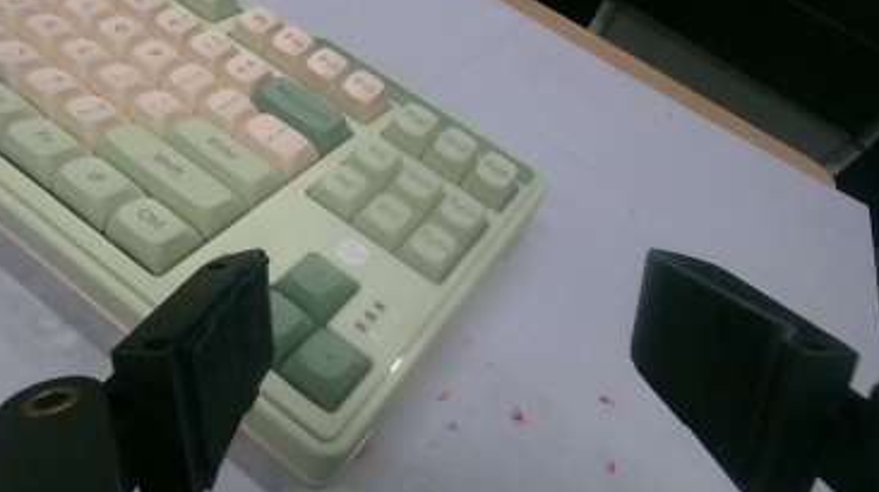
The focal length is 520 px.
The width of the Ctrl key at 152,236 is 0.022 m.
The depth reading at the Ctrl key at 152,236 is 0.151 m.
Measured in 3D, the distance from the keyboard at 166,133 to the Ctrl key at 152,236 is 0.050 m.
